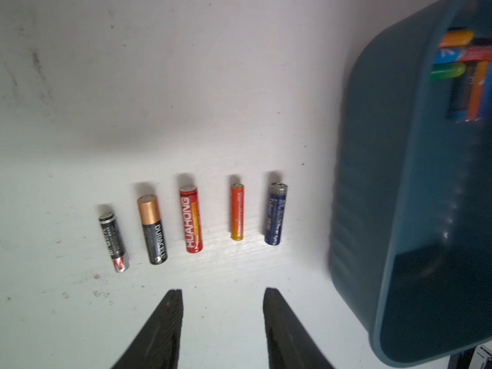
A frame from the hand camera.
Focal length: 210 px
hand-frame displacement to the black-and-blue battery @ [278, 190]: 40 mm right, 12 mm up, 76 mm forward.
Aim at the red battery @ [188, 191] image vertical direction: Up.
